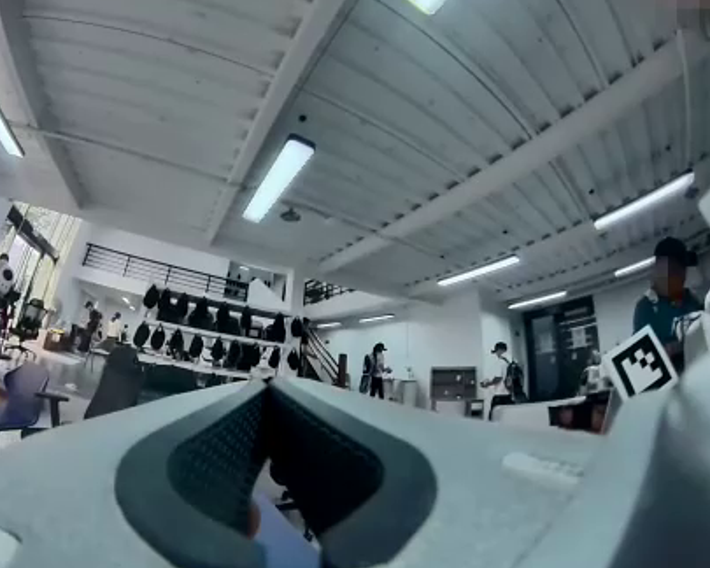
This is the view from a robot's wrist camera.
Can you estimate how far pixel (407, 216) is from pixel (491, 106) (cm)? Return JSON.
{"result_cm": 151.5}

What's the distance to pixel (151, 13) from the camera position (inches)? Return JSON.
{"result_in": 28.6}

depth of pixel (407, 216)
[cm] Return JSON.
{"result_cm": 307.1}

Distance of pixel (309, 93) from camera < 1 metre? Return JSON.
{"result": false}

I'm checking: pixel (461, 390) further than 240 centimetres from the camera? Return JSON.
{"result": true}

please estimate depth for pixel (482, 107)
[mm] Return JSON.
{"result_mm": 1727}

